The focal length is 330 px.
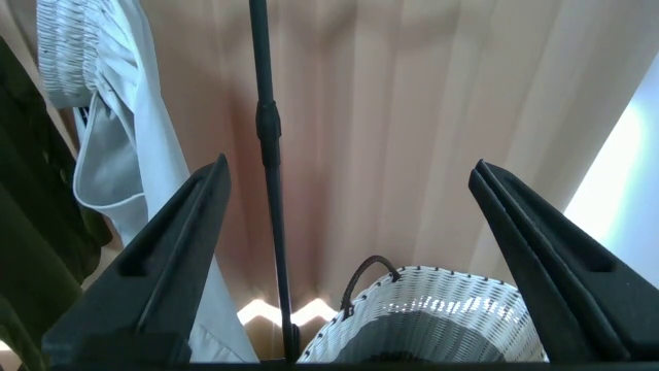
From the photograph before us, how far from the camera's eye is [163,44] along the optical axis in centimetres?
57.5

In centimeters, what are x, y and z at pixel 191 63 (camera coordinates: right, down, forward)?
(-23.4, -21.4, 60.0)

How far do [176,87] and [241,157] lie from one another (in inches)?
7.43

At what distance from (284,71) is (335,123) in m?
0.16

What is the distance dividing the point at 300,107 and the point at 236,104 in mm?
126

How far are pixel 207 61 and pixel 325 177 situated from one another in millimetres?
367

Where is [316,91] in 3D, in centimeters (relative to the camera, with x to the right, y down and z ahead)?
(-1.5, -18.6, 67.8)

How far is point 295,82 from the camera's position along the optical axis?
25.89 inches

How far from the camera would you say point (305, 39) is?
61.1 centimetres

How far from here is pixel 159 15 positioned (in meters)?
0.55

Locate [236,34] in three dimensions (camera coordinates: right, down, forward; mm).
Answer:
(-150, -258, 584)

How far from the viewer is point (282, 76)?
64.6cm

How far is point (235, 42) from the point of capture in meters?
0.59

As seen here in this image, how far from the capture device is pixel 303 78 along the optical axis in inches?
25.83

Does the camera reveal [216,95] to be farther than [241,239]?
No

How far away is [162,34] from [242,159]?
0.911ft

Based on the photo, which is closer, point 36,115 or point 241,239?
point 36,115

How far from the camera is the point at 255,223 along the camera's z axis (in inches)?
33.77

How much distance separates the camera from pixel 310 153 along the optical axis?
771 mm

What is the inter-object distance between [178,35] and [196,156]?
0.24 meters
